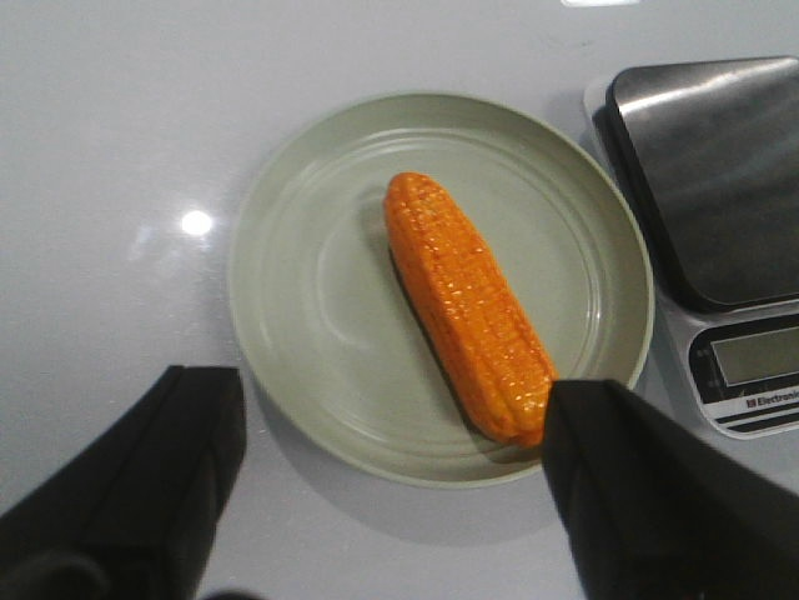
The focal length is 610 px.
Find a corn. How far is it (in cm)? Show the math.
Position in the image: (465, 303)
Endpoints: (425, 333), (511, 288)
Apparent size = sqrt((511 - 425)^2 + (333 - 288)^2) = 97 px
Real size ≈ 4.2 cm
Depth = focal length * real size / apparent size = 610 * 4.2 / 97 = 26.4 cm
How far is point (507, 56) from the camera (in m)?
0.378
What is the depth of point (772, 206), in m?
0.309
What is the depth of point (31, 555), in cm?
6.7
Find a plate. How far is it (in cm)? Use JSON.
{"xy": [312, 288], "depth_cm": 29.3}
